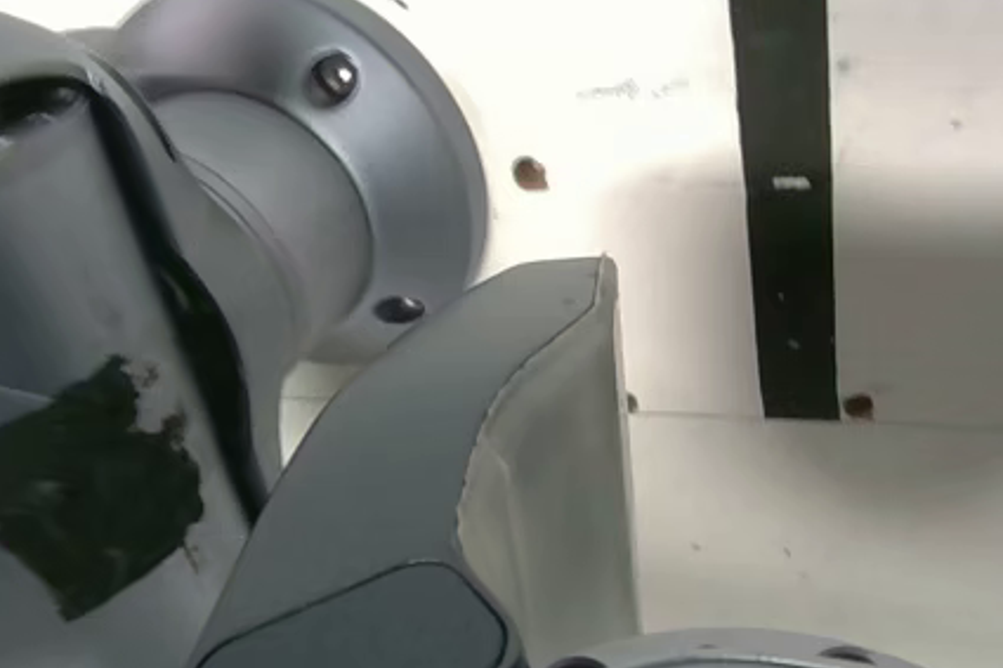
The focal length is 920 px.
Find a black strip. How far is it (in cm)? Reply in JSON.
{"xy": [779, 90], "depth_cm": 20.0}
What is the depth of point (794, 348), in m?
0.236
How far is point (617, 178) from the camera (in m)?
0.221
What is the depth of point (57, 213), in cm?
13.3
